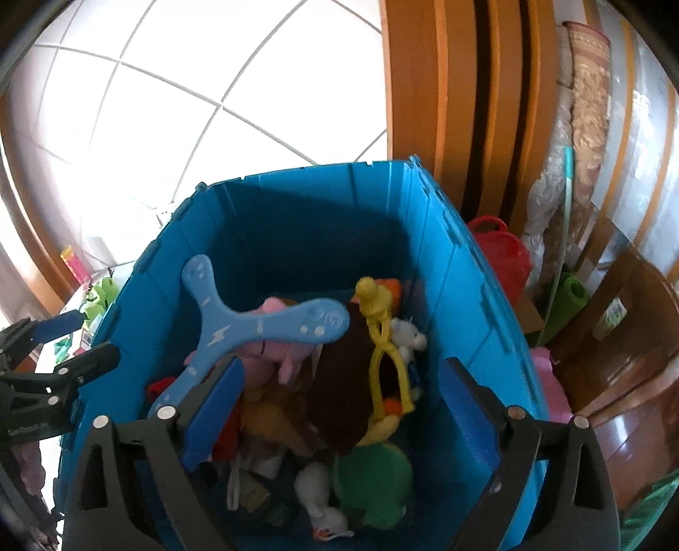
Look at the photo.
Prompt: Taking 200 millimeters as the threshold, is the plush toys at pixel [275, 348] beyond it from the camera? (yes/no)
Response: yes

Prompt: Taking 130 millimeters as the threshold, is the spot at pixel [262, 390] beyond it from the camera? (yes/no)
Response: yes

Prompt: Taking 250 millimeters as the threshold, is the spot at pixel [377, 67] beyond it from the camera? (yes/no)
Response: yes

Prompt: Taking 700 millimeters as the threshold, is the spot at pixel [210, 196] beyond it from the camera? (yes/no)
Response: no

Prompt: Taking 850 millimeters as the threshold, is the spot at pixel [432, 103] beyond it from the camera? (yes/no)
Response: no

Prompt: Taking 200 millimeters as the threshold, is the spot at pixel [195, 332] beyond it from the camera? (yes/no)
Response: yes

